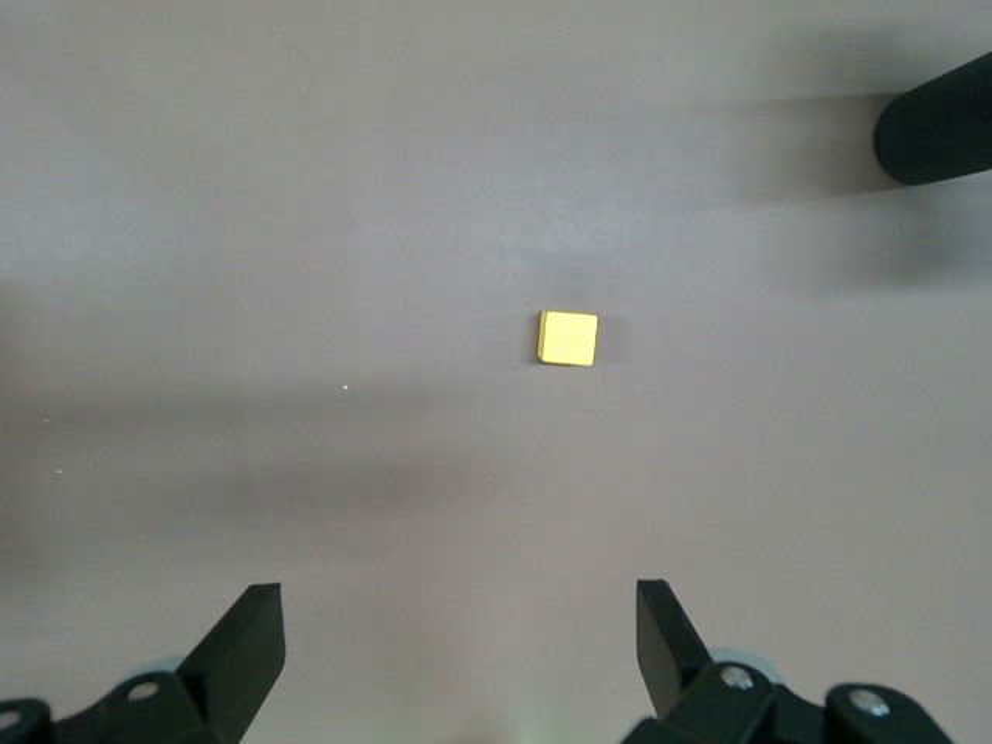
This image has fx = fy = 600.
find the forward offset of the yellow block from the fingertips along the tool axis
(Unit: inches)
17.1 inches.
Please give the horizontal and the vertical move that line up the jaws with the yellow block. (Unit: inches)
It needs 3.2 inches right and 1.7 inches up.
